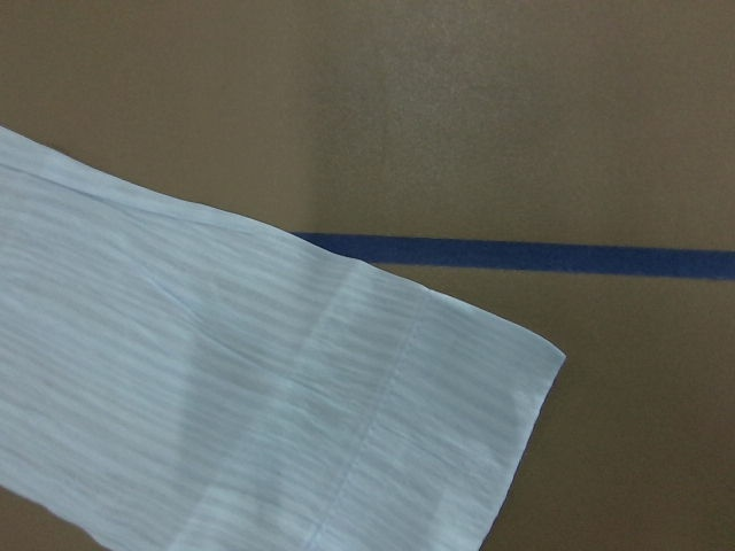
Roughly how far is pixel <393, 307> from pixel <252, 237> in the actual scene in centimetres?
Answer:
My estimate is 5.7 centimeters.
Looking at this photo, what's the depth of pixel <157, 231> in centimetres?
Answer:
It's about 19.4 centimeters away.
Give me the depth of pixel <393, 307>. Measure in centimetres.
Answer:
18.4 centimeters or so.
